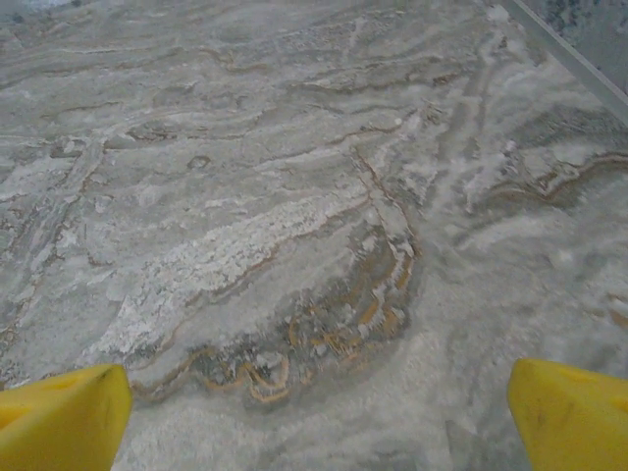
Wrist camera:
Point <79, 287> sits 20 cm from the camera.
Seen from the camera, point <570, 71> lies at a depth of 23 cm.
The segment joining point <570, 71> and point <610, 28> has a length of 6 cm.
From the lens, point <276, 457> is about 15 cm away.
